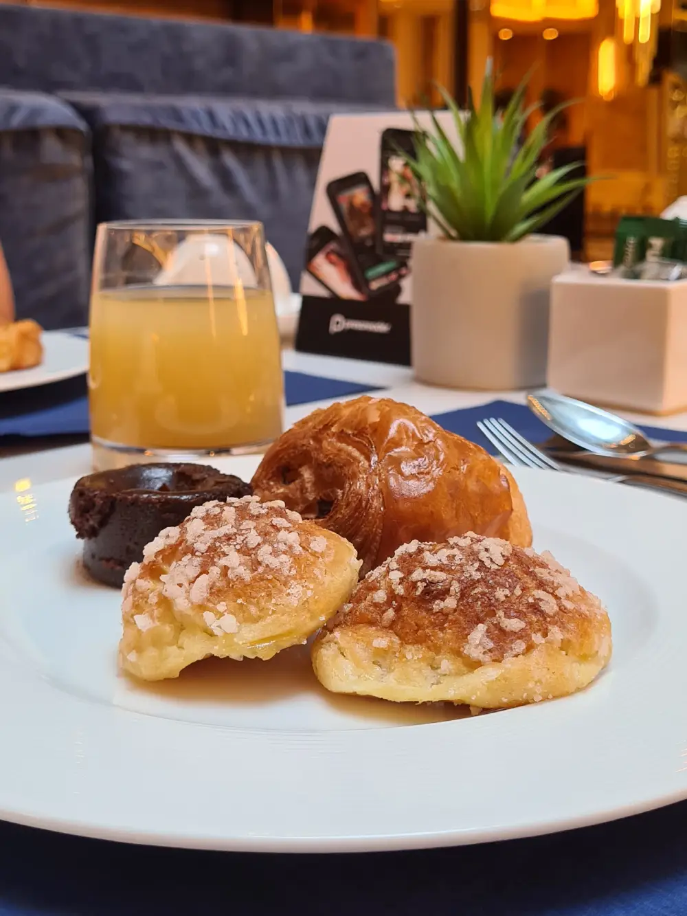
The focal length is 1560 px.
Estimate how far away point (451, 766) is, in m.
0.38
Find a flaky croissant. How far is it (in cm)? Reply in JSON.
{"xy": [389, 479], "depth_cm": 49.5}
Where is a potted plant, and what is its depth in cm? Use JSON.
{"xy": [486, 247], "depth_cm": 72.5}
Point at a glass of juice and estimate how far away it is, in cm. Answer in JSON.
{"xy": [183, 341], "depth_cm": 59.3}
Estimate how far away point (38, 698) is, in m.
0.41
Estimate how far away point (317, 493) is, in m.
0.51
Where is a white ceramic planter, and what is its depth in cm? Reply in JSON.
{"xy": [483, 310], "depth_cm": 73.1}
